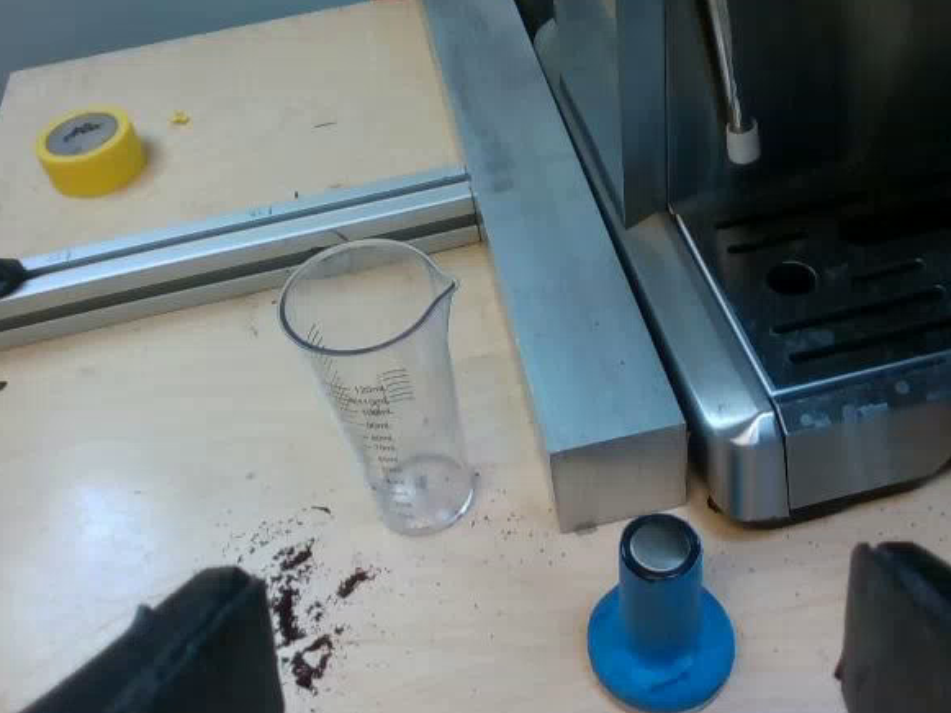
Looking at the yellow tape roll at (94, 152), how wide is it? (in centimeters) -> 5.5
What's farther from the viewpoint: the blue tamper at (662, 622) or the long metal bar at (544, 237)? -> long metal bar
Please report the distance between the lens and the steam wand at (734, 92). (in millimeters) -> 379
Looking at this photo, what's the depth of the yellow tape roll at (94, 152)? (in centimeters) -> 56.3
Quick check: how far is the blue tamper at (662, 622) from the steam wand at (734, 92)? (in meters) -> 0.202
